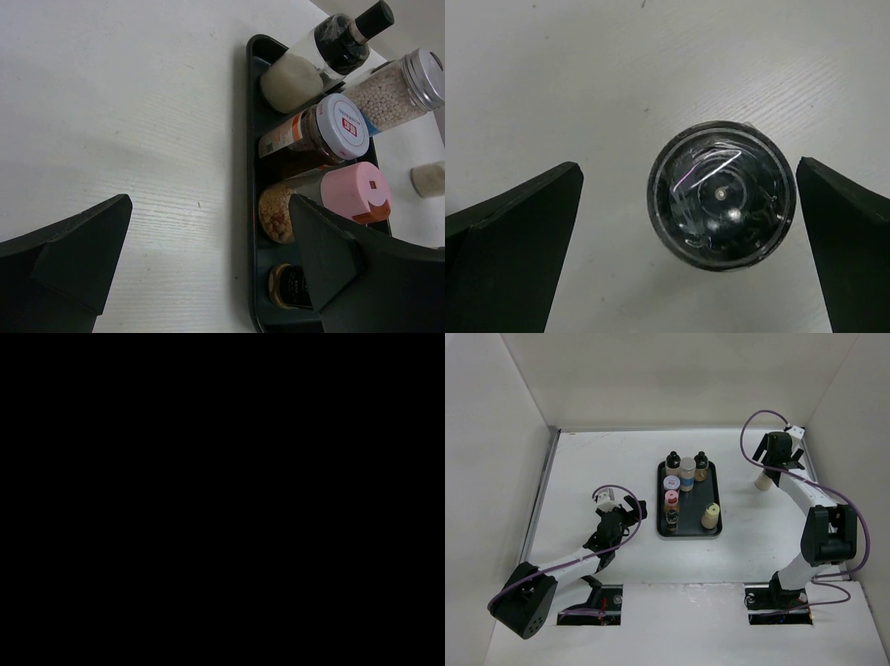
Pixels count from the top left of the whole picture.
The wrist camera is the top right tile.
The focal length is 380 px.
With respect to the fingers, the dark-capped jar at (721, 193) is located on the right.
